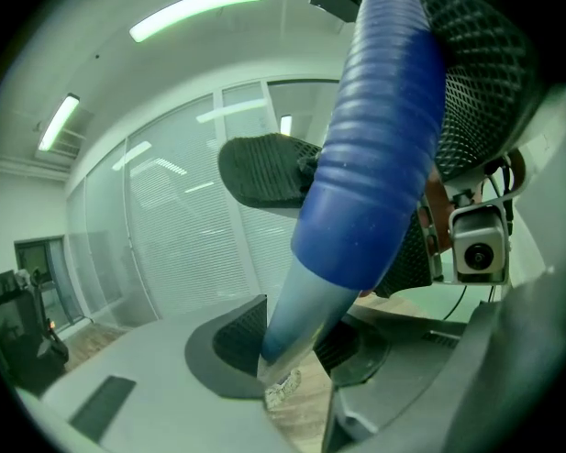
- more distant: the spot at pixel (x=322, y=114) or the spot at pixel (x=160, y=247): The spot at pixel (x=322, y=114)
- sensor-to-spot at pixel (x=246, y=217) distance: 108 centimeters
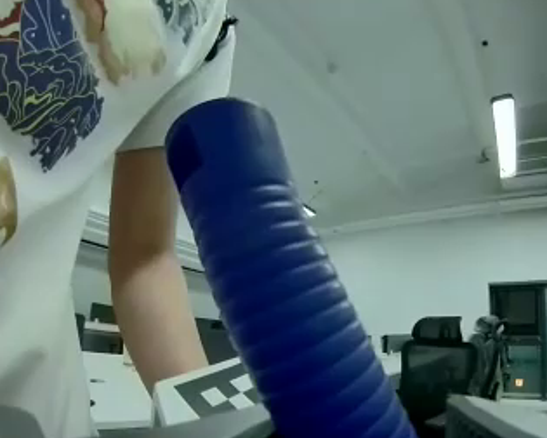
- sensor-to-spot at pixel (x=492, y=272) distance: 273 centimeters
